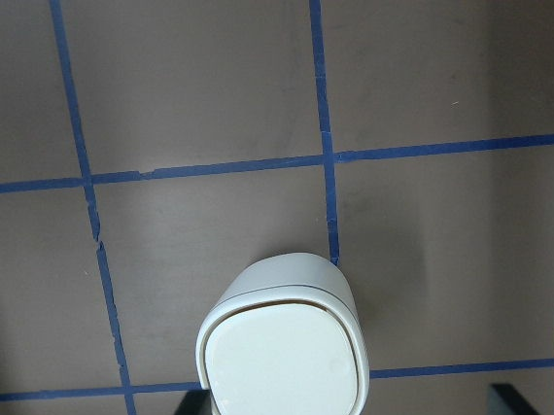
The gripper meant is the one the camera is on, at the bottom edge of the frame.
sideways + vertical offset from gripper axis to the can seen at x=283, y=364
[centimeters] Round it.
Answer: left: 4 cm, down: 6 cm
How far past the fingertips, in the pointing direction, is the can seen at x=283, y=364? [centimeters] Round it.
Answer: 18 cm
